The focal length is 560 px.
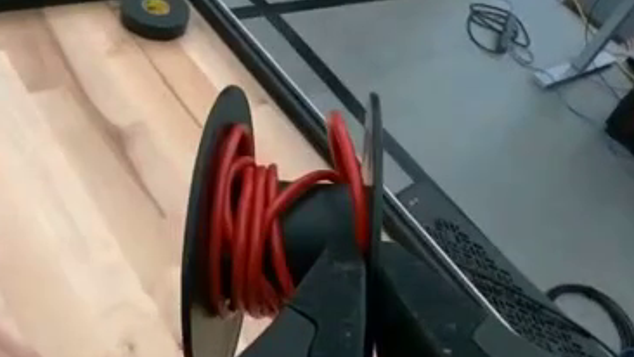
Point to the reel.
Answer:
(369, 155)

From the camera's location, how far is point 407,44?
2311 mm

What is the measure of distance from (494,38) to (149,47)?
2.281 metres

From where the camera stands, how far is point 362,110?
193.6 centimetres

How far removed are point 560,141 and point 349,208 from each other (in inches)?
91.13

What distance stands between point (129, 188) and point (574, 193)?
74.23 inches

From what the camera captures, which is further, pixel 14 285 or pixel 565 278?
pixel 565 278

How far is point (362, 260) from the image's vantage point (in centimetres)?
9.5

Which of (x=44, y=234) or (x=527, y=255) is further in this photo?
(x=527, y=255)

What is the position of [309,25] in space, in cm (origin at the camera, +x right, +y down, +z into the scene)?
(-3.1, -59.7, 217.1)

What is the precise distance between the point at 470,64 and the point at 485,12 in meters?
0.510

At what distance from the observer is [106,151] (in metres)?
0.499

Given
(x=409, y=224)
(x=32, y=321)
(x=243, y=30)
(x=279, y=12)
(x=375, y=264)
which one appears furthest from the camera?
(x=279, y=12)

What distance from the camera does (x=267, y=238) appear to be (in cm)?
12.2

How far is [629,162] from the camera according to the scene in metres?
2.281

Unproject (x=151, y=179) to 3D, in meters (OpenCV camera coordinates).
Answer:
(-0.146, 0.001, 0.496)

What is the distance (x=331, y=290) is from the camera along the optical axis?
8.1 cm

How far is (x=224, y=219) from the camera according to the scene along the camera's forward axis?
121mm
